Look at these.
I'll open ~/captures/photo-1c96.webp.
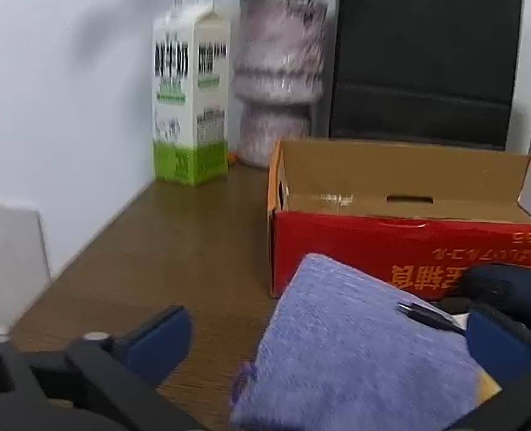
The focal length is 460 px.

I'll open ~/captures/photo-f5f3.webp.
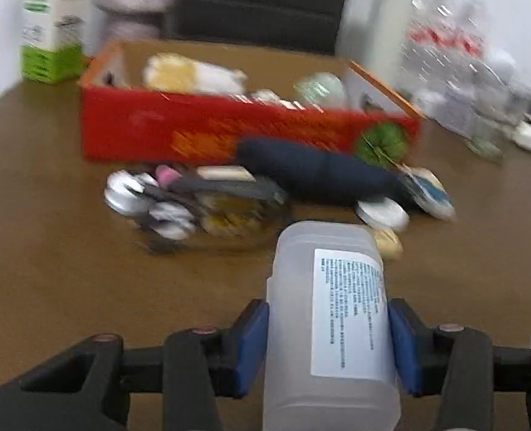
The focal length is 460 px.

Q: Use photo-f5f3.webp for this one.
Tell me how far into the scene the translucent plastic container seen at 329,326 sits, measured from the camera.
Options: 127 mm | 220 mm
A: 127 mm
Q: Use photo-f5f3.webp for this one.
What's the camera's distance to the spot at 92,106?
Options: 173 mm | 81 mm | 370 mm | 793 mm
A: 370 mm
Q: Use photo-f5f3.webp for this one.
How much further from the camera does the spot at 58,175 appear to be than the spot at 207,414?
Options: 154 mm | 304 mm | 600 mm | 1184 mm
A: 304 mm
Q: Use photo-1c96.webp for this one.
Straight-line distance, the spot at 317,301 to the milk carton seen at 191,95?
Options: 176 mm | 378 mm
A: 378 mm
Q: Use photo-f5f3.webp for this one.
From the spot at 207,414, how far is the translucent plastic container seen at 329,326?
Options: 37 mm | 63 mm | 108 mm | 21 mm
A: 63 mm
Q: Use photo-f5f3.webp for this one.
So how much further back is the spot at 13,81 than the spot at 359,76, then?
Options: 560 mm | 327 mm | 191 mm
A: 191 mm
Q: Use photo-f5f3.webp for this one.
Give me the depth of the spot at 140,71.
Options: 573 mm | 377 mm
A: 573 mm
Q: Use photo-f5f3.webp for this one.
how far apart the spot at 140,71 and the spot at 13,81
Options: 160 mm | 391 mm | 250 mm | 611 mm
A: 391 mm
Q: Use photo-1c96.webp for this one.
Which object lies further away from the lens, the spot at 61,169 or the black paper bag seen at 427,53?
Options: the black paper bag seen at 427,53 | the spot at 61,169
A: the spot at 61,169
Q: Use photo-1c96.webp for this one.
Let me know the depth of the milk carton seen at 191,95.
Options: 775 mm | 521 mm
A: 521 mm
